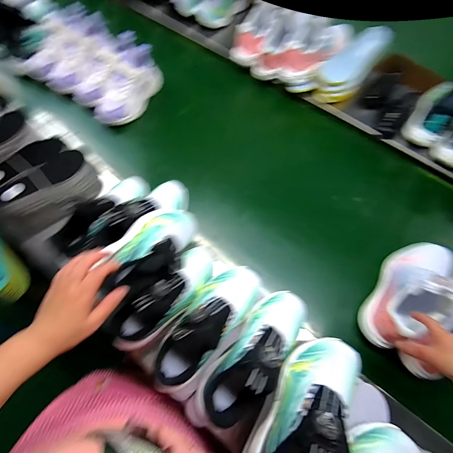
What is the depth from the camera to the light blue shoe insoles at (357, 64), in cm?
68.8
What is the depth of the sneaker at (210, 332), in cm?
39.0
